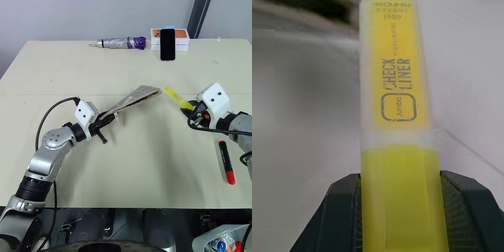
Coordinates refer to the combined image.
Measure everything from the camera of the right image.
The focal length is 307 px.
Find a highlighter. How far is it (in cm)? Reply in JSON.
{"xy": [400, 174], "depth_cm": 9.1}
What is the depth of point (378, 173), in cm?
9.2
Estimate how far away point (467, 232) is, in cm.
7.0
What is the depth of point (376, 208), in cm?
8.7
